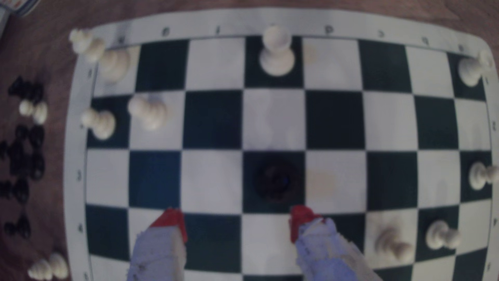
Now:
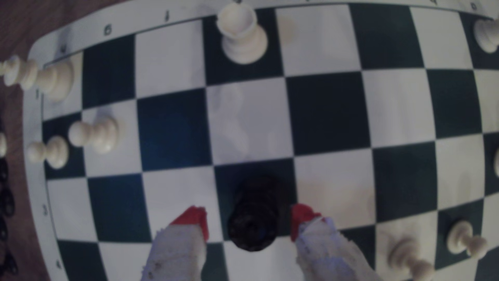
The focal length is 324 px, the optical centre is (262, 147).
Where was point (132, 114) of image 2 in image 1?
[180, 102]
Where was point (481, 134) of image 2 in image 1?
[458, 151]
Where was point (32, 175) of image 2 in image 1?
[71, 143]
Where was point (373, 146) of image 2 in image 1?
[367, 149]
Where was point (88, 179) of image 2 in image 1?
[130, 151]
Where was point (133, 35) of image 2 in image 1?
[188, 40]
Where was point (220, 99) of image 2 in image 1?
[254, 100]
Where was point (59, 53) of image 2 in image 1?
[117, 42]
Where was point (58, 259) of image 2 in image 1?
[82, 223]
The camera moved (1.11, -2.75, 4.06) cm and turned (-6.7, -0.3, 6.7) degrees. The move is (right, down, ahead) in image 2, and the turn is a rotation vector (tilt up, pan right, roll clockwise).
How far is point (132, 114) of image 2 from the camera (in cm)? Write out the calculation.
Match in image 1: (180, 102)
Lens distortion: too large to triangulate
Depth ≈ 15.0 cm
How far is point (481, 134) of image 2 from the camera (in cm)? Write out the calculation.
Match in image 1: (458, 151)
Lens distortion: too large to triangulate
Depth ≈ 14.0 cm
